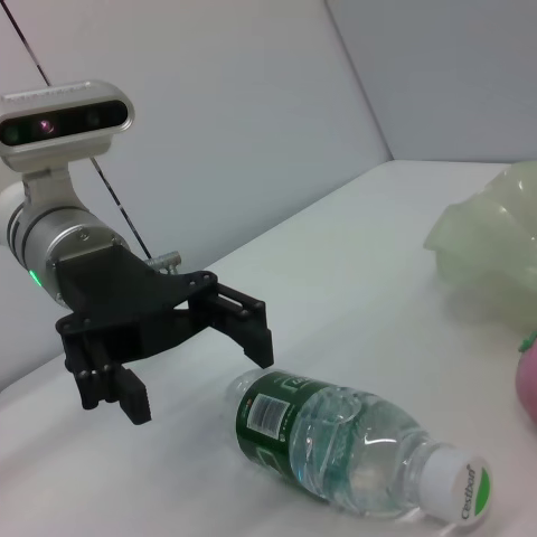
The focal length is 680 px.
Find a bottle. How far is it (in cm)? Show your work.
Location: (341, 441)
Endpoints: (334, 505), (380, 397)
Size in pixels = √((380 - 334)² + (505 - 397)²) = 117 px
True size ≈ 6.0 cm
Depth = focal length × true size / size in pixels = 680 × 6.0 / 117 = 34.9 cm
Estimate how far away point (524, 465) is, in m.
0.343
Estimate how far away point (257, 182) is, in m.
0.899
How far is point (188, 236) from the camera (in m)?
0.896
